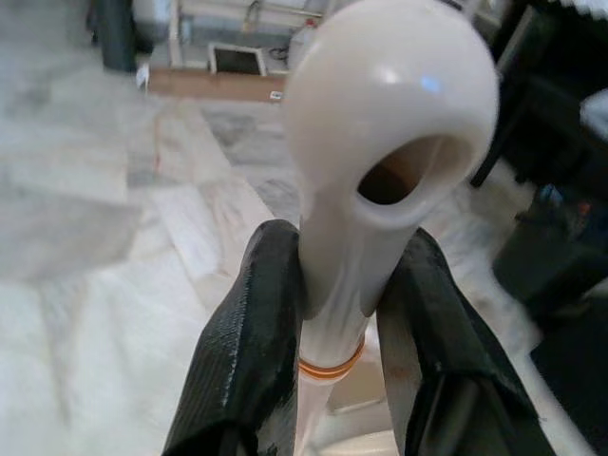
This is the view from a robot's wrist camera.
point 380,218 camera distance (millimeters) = 64
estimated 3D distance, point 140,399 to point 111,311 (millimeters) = 209
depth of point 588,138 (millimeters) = 1088
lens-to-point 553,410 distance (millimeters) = 868
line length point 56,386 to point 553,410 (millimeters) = 1034
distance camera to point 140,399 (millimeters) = 727
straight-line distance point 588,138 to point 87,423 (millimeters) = 1381
